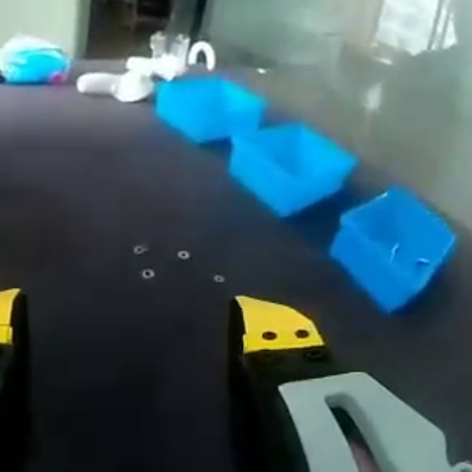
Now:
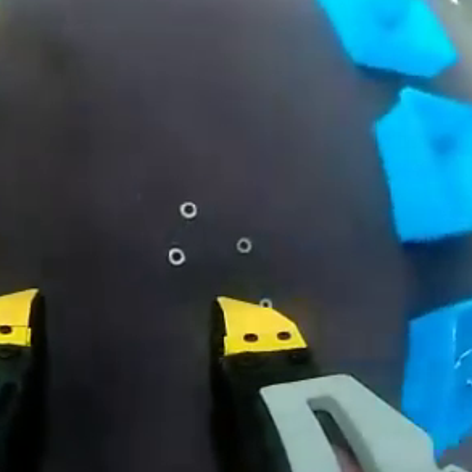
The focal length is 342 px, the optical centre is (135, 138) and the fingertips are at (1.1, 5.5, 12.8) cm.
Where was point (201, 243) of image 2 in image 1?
[162, 261]
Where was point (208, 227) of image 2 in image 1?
[158, 253]
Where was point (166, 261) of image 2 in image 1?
[142, 278]
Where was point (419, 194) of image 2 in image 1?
[282, 188]
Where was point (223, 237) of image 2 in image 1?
[169, 255]
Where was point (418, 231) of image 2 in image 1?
[293, 206]
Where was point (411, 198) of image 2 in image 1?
[277, 193]
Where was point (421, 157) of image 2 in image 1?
[271, 170]
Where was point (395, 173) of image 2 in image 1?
[257, 186]
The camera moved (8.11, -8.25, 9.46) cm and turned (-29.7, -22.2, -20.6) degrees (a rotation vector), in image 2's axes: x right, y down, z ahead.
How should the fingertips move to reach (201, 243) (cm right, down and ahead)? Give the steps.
Match in image 1: (162, 261)
Lens distortion: small
Corrected for the turn = (162, 261) rotated by (29.7, 22.2, 20.6) degrees = (285, 110)
Parallax in y = 110 - 243 = -133 px
Pixels from centre = 110 - 138 = -28 px
Depth = (focal length * move down - pixels from centre * move ahead) / parallax = (342 * (-8.25) - (-28) * 9.46) / (-133) = (-2821.5 - (-264.88)) / (-133) = -2556.62 / (-133) = 19.2 cm
Right of the camera ~ 3.9 cm
Down from the camera ~ 6.2 cm
From the fingertips = (right, down, depth) - fingertips = (3.9, 6.2, 19.2) - (1.1, 5.5, 12.8) = (2.8, 0.7, 6.4) cm
Between the fingers? no
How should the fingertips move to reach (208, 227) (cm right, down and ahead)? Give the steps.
Match in image 1: (158, 253)
Lens distortion: small
Corrected for the turn = (158, 253) rotated by (29.7, 22.2, 20.6) degrees = (285, 101)
Parallax in y = 101 - 227 = -126 px
Pixels from centre = 101 - 138 = -37 px
Depth = (focal length * move down - pixels from centre * move ahead) / parallax = (342 * (-8.25) - (-37) * 9.46) / (-126) = (-2821.5 - (-350.02)) / (-126) = -2471.48 / (-126) = 19.6 cm
Right of the camera ~ 4.4 cm
Down from the camera ~ 5.3 cm
From the fingertips = (right, down, depth) - fingertips = (4.4, 5.3, 19.6) - (1.1, 5.5, 12.8) = (3.3, -0.2, 6.8) cm
Between the fingers? no
